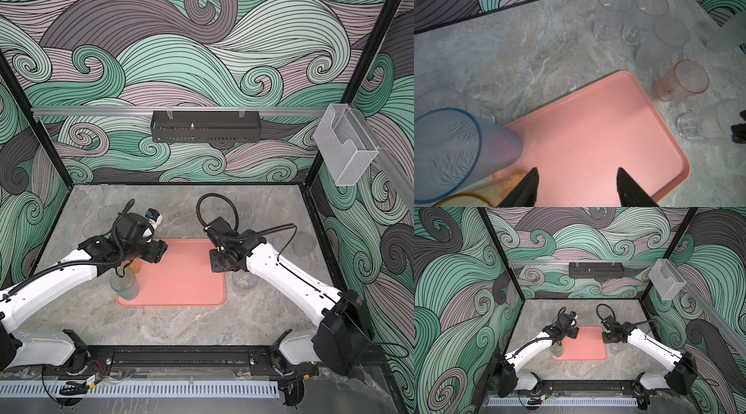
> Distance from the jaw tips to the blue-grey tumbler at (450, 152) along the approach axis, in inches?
About 1.9 inches.
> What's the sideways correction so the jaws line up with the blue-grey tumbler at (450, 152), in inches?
Left 6.7 inches.
